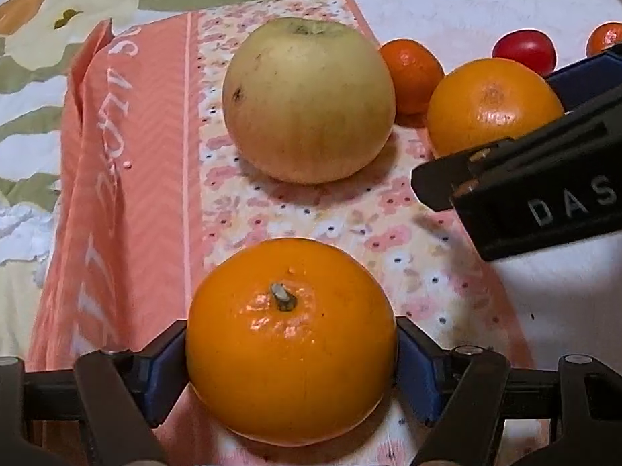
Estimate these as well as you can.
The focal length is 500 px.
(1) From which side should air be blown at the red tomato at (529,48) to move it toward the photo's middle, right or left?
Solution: right
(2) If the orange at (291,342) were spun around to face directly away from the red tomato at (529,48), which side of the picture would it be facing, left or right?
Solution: left
